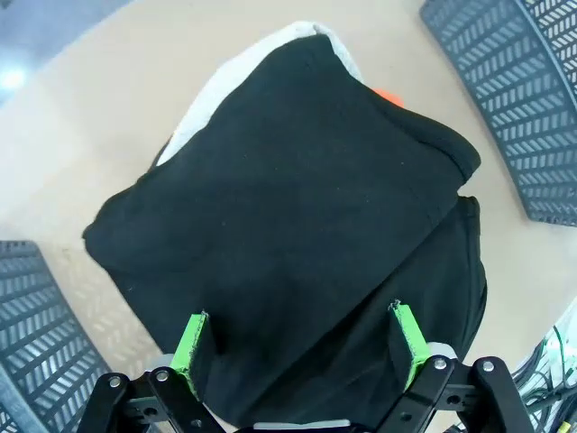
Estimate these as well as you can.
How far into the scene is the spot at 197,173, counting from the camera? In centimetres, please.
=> around 13.3 cm
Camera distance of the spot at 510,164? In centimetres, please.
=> around 29.1 cm
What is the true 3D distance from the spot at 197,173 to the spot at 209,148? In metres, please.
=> around 0.012 m
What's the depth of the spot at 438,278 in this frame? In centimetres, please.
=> around 14.2 cm
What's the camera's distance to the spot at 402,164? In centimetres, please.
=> around 13.1 cm
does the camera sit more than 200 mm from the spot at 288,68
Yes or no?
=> no
